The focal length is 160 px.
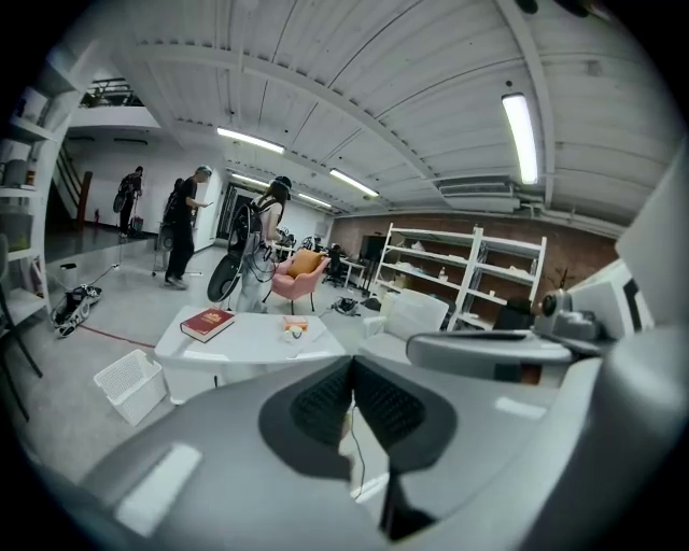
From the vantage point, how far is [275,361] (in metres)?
0.69

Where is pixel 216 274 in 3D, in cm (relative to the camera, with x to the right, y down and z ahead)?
(-117.8, 0.5, 119.9)

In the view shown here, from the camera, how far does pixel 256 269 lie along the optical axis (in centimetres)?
133.8

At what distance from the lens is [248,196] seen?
17.044 ft

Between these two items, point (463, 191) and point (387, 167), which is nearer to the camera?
point (463, 191)

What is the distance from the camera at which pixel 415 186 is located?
10.554 ft

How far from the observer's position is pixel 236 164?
3714 millimetres

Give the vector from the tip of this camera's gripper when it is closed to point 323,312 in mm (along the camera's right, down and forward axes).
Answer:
(-433, 556, 2406)

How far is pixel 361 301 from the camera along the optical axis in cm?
370.8

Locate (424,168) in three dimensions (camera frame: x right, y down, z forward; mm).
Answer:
(1246, -1782, 2302)

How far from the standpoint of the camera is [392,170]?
2868 mm

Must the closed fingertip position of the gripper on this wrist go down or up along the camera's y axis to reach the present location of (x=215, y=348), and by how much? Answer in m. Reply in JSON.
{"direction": "down", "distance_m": 0.293}

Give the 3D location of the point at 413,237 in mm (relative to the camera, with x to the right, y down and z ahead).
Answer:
(1523, -891, 3696)

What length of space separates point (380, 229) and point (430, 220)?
1614 millimetres

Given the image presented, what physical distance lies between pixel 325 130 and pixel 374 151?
886 mm

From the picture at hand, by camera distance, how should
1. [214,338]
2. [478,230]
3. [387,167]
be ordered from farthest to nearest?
[387,167]
[478,230]
[214,338]

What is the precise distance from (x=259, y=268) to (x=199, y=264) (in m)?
2.75

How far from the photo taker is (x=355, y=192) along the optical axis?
4578mm

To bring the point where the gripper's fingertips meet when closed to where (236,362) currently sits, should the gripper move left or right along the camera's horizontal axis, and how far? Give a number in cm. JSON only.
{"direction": "left", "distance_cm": 51.7}

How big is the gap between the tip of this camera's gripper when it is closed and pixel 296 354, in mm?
823

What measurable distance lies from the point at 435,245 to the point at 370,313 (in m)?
2.03

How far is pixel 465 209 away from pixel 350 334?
10.564ft

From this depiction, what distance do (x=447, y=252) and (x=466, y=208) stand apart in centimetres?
98.6

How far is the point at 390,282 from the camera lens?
3.56 m

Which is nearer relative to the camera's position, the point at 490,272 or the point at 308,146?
the point at 490,272

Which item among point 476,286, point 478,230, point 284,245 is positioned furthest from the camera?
point 284,245
